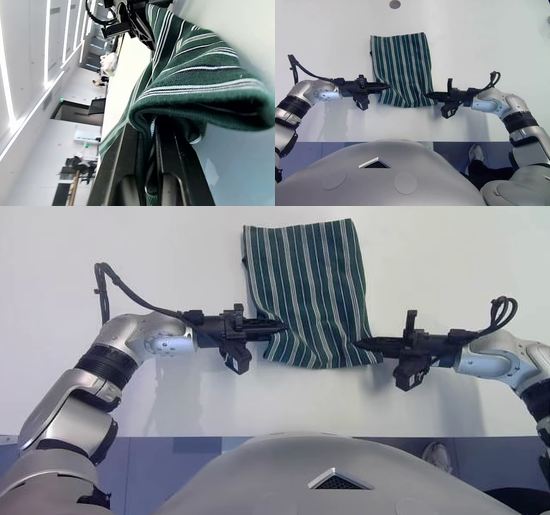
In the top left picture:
The camera is separated from the spot at (260, 196) by 7.8 cm.
The camera is separated from the cloth at (202, 94) by 6.0 cm.
The camera is separated from the spot at (185, 26) by 14.7 cm.
